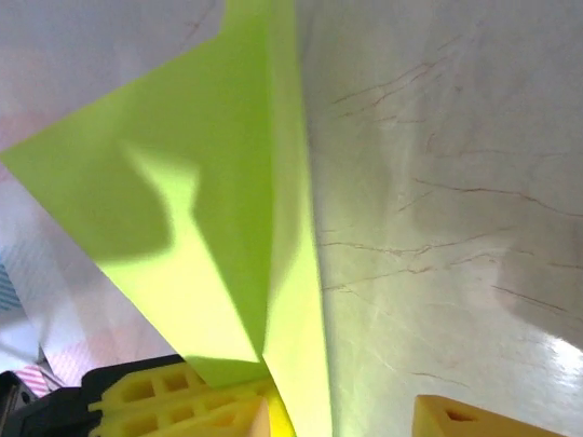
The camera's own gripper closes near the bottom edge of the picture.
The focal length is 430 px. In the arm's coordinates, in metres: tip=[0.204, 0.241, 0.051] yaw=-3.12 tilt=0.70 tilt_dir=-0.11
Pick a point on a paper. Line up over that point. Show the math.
Paper: pixel (176, 178)
Spot straight below the gripper: (433, 338)
Gap right in the image ≈ -0.048 m
Gap up in the image ≈ 0.048 m
Image right, in the arm's axes = (cos(yaw), sin(yaw)) = (cos(-3.12), sin(-3.12)) = (-1.000, -0.022)
Image up, in the arm's axes = (-sin(yaw), cos(yaw)) = (0.022, -1.000)
Move = gap right * image right + gap up * image up = -0.048 * (-1.000, -0.022) + 0.048 * (0.022, -1.000) = (0.049, -0.047) m
New position = tip + move = (0.204, 0.241) + (0.049, -0.047) = (0.253, 0.194) m
Distance to move = sqrt(0.049^2 + (-0.047)^2) = 0.068 m
Lined up before moving (within 0.02 m)? 0.068 >= 0.02, so no
